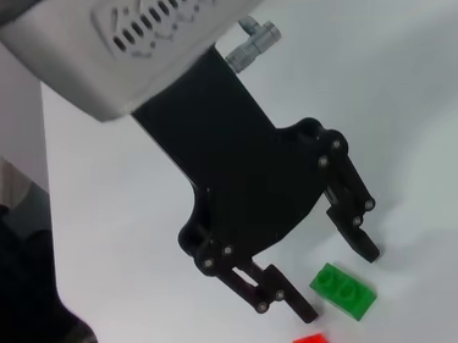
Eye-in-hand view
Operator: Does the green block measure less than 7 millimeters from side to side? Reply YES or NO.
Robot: NO
